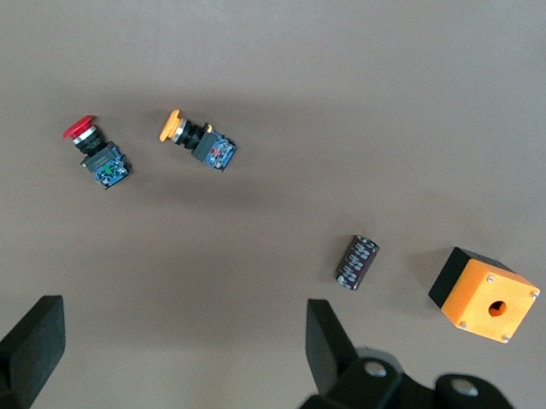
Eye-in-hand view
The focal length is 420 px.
Query: A scanner reads this picture one horizontal line at a time, beginning with the bottom line. Which of the orange-capped button seen at (199, 141) or the dark capacitor does it reach first?
Result: the dark capacitor
Query: If something is placed just left of the dark capacitor in the picture, is it on the side of the dark capacitor that faces the orange-capped button seen at (199, 141)?
Result: yes
Query: Is it wrong to say the orange-capped button seen at (199, 141) isn't to the left of the dark capacitor?
Result: yes
Query: Should a person facing the camera turn left to look at the orange box seen at (483, 293)?
Result: yes
